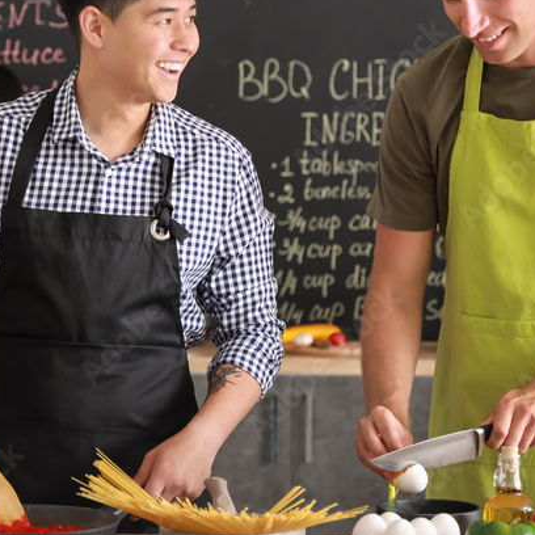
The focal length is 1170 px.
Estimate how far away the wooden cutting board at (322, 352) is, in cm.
365.2
